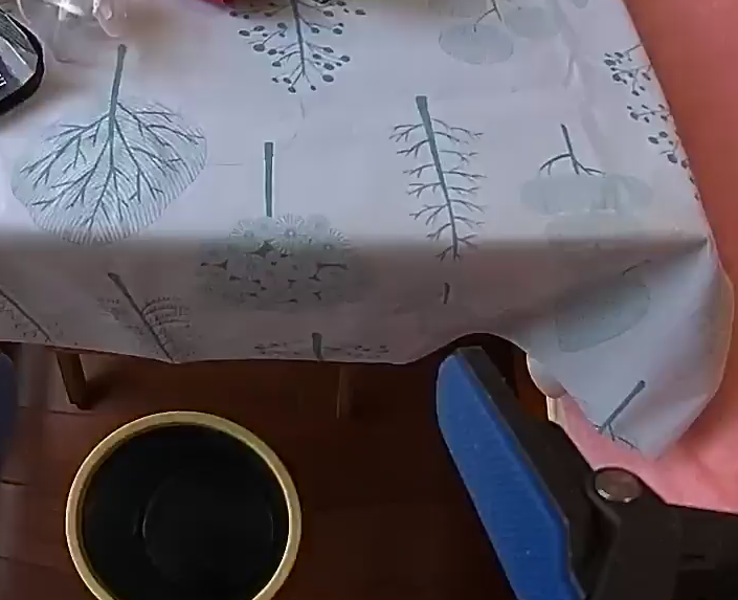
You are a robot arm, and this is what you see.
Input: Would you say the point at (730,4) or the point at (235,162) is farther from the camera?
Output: point at (730,4)
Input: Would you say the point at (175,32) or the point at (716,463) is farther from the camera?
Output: point at (716,463)
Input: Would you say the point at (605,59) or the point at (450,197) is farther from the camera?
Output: point at (605,59)
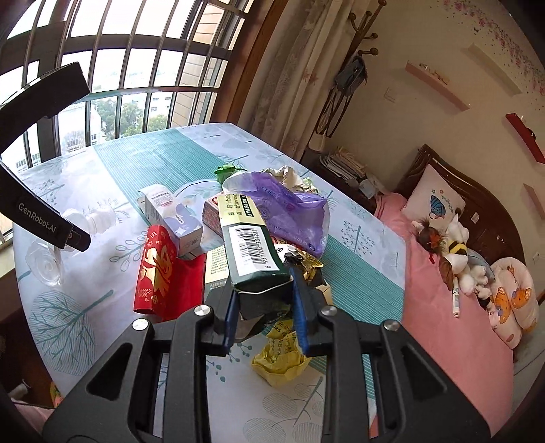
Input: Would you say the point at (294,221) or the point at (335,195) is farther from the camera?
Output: point at (335,195)
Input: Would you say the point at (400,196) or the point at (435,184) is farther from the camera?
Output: point at (400,196)
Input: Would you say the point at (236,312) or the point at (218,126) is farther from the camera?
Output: point at (218,126)
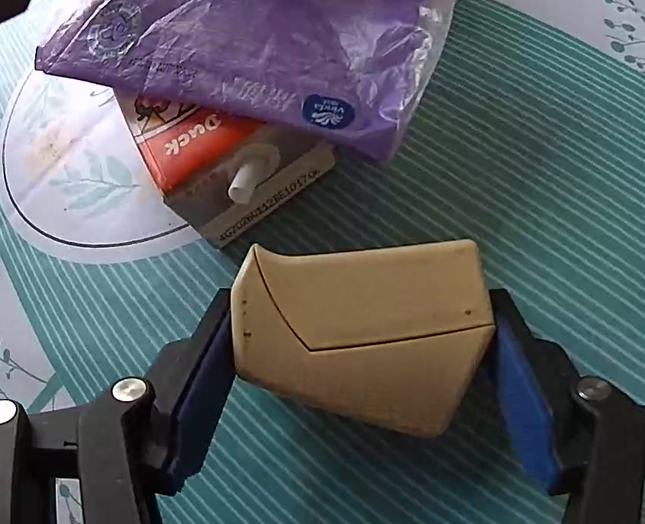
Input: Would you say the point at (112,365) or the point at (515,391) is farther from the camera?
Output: point at (112,365)
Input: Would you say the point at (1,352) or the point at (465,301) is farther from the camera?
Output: point at (1,352)
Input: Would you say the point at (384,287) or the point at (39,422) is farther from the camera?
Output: point at (384,287)
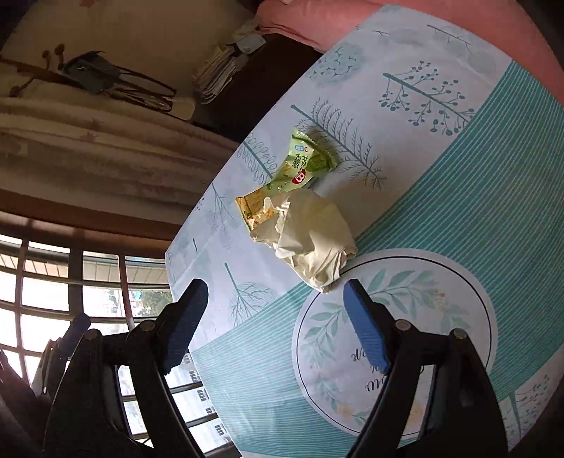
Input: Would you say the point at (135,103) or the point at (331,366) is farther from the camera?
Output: point at (135,103)
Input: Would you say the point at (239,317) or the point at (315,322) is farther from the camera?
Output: point at (239,317)
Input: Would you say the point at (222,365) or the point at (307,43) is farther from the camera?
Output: point at (307,43)
